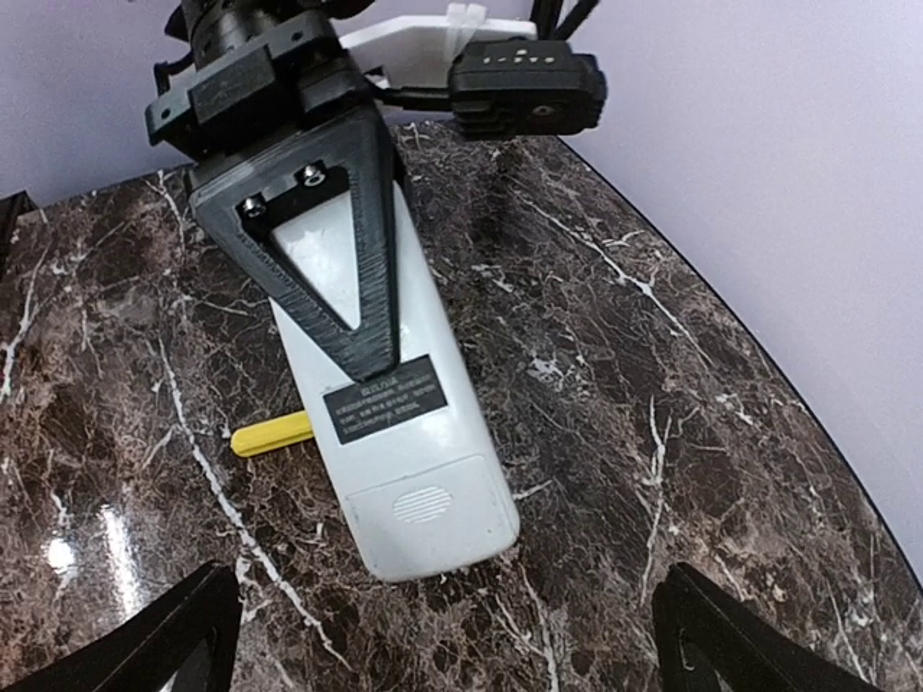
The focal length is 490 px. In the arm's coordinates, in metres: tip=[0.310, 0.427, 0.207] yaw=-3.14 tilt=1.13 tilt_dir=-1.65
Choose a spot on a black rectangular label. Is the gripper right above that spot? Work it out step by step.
Black rectangular label: pixel (369, 407)
Spot straight below the gripper: (393, 650)
Gap right in the picture ≈ -0.020 m
Gap up in the picture ≈ 0.061 m
Picture right, in the arm's axes = (cos(yaw), sin(yaw)) = (cos(-3.14), sin(-3.14)) = (-1.000, -0.002)
Picture up, in the arm's axes = (-sin(yaw), cos(yaw)) = (0.002, -1.000)
Move = gap right * picture right + gap up * picture up = -0.020 * (-1.000, -0.002) + 0.061 * (0.002, -1.000) = (0.020, -0.061) m
New position = tip + move = (0.310, 0.427) + (0.020, -0.061) = (0.330, 0.366) m
Distance to move = sqrt(0.020^2 + (-0.061)^2) = 0.064 m
Lined up (within 0.02 m)? 0.064 >= 0.02, so no
